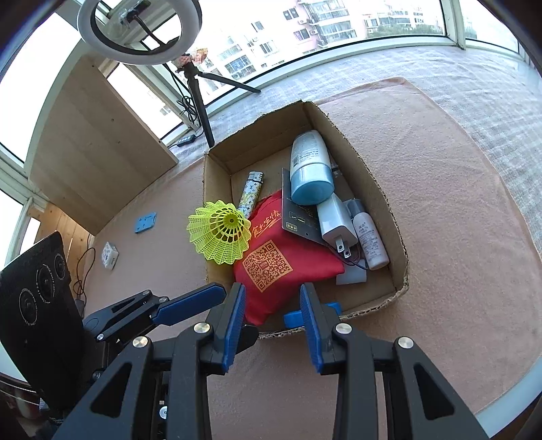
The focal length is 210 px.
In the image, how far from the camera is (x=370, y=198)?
17.4 cm

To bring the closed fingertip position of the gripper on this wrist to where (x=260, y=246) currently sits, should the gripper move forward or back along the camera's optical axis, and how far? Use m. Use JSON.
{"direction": "forward", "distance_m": 0.057}

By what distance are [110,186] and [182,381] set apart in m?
0.635

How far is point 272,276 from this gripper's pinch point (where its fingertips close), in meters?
0.040

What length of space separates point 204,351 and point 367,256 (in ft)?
0.506

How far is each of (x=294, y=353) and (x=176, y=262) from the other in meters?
0.233

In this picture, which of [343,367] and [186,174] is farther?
[186,174]

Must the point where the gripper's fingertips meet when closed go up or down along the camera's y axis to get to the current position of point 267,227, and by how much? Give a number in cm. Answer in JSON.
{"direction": "up", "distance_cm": 4.3}

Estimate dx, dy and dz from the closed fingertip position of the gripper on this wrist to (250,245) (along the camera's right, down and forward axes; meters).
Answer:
(-0.020, -0.026, 0.063)

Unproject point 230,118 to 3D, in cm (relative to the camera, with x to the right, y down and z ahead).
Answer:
(-9.6, -27.2, 42.9)

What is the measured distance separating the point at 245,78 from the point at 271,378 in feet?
2.030

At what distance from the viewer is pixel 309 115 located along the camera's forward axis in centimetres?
25.3

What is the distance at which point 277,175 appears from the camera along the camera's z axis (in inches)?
11.09

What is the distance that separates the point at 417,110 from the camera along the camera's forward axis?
22.4 cm

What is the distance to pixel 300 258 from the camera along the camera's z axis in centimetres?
17.4

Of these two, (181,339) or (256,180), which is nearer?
(181,339)

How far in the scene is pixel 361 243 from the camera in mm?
179

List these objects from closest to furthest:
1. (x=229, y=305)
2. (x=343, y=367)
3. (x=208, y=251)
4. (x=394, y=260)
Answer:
1. (x=343, y=367)
2. (x=229, y=305)
3. (x=394, y=260)
4. (x=208, y=251)

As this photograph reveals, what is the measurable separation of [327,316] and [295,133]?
0.268m

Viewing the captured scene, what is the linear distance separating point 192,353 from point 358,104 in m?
0.381

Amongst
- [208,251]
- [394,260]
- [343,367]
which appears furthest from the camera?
[208,251]

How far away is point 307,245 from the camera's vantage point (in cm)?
18.2

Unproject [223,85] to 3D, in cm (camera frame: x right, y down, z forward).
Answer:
(-12.9, -39.4, 43.9)

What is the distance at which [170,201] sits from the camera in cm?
39.5

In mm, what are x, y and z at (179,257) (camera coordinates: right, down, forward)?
(-152, 38, 318)

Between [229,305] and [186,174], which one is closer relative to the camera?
[229,305]

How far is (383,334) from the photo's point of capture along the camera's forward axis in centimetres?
15.9
